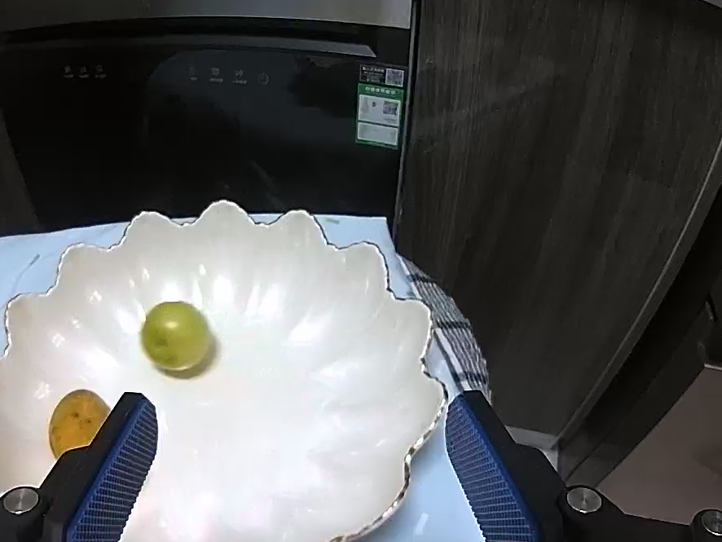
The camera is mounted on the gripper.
### how far and which way, in camera directions (left/right, up/down, forward/back), is the smooth round green fruit at (178, 341) from the white scalloped bowl at (286, 451)? Give it in m.
left by 0.072 metres / up by 0.064 metres / forward by 0.028 metres

### Assess: is the smooth round green fruit at (178, 341) too wide for a finger spread of 0.03 metres? (Y/N)
Y

